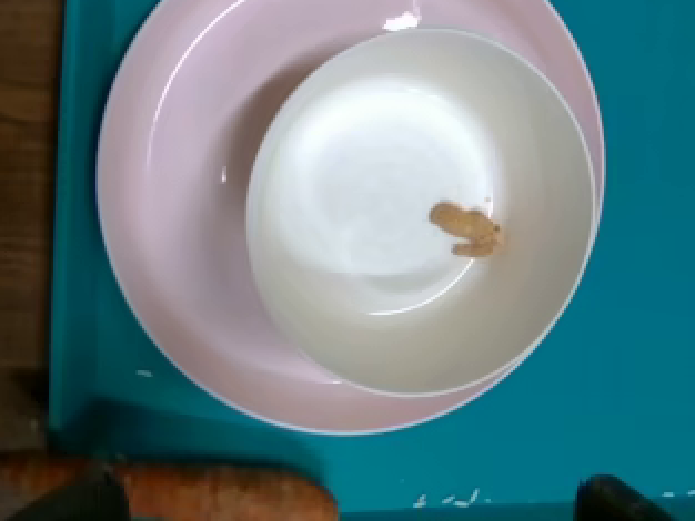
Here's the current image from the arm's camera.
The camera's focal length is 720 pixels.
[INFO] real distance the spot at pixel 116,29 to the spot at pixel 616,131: 20 cm
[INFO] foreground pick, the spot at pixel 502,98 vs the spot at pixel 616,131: the spot at pixel 502,98
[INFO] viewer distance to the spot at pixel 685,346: 33 cm
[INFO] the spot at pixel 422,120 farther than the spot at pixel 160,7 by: 4 cm
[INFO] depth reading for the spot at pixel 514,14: 26 cm
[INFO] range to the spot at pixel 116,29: 24 cm
